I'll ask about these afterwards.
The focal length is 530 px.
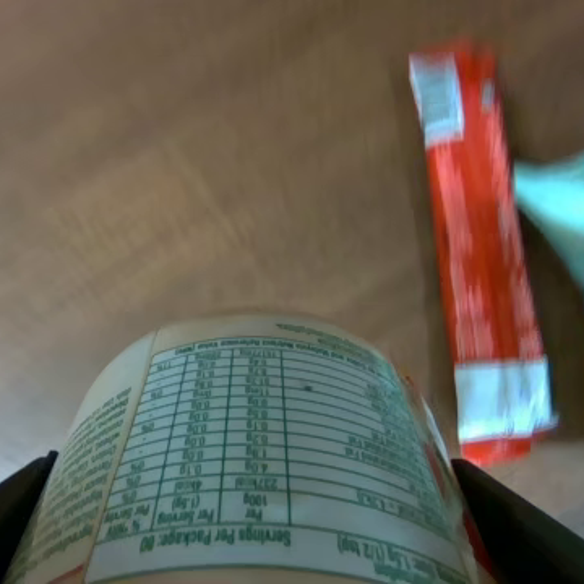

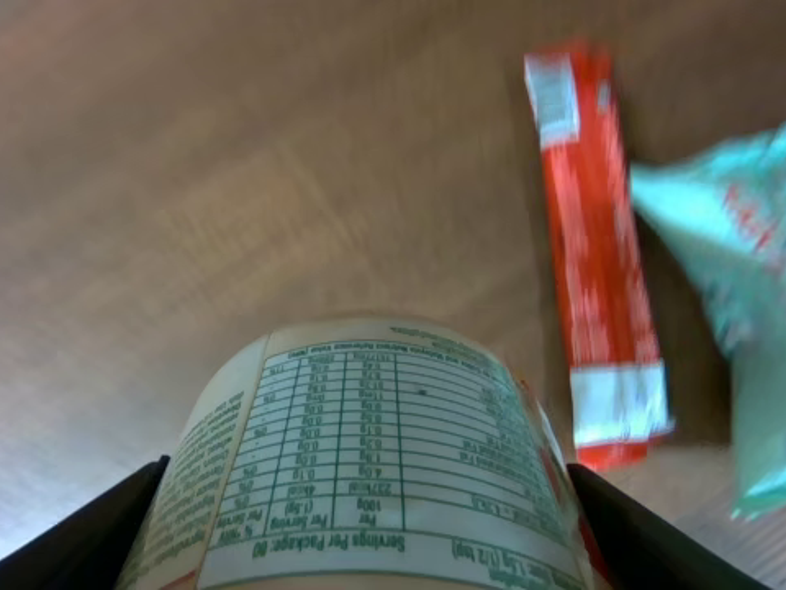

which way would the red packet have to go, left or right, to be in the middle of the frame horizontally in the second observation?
left
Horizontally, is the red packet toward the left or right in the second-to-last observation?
right
